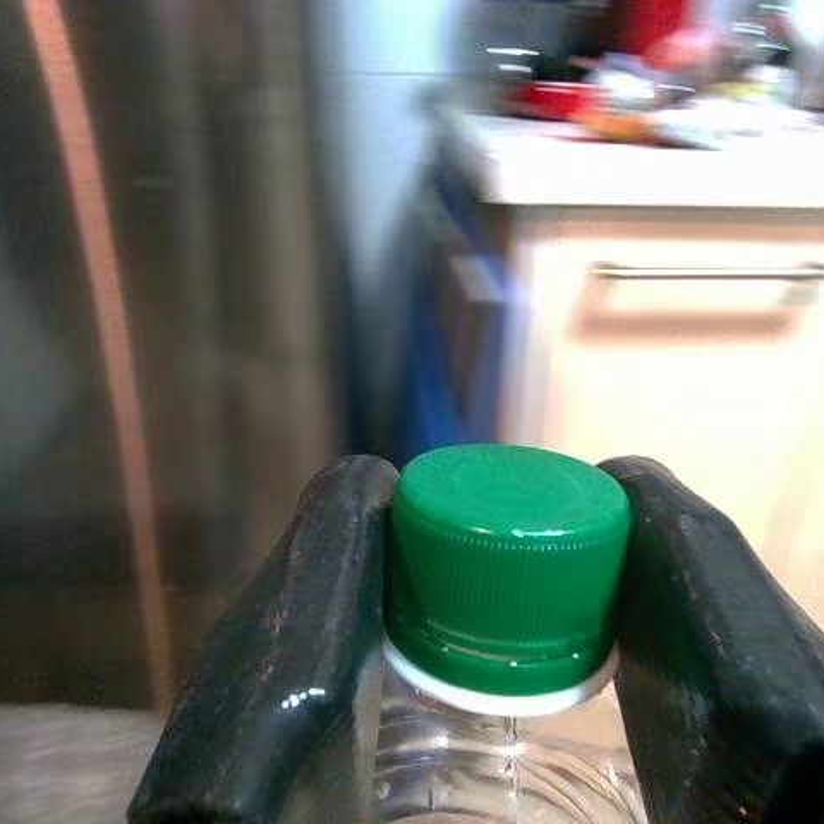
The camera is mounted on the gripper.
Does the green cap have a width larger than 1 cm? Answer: yes
